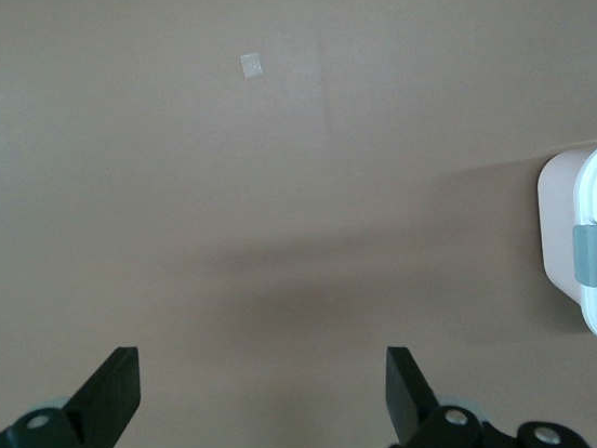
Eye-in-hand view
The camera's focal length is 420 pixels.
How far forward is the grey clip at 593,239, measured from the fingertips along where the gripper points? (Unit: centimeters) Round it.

26 cm

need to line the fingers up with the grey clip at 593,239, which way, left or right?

Right

